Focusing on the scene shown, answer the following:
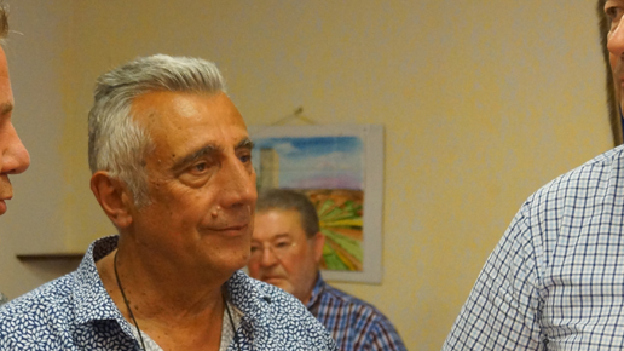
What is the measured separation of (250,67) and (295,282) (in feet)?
4.25

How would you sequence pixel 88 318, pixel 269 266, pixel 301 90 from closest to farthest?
pixel 88 318
pixel 269 266
pixel 301 90

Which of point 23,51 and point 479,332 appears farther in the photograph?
point 23,51

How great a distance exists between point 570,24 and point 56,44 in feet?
7.89

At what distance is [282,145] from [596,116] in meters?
1.33

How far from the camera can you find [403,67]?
16.0 feet

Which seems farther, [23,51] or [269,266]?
[23,51]

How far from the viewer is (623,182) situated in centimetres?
196

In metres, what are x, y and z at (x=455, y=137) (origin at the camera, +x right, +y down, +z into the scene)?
(0.54, -0.14, 4.76)

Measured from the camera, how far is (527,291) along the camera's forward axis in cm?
195

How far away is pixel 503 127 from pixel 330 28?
34.1 inches

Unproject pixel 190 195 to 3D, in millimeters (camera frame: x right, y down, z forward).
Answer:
(-186, 30, 1876)

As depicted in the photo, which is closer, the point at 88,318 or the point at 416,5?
the point at 88,318

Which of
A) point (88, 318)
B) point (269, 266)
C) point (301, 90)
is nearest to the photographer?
point (88, 318)

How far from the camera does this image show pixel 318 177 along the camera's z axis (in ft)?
16.6

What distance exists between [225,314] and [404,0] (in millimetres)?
3063

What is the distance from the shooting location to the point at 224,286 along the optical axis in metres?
2.05

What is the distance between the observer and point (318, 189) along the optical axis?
504 cm

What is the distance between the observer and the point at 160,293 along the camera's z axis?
6.27 feet

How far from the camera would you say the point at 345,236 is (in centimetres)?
497

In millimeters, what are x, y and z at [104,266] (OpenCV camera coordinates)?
(-341, 150, 1997)

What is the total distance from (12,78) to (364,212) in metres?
1.70

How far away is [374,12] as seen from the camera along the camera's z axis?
195 inches
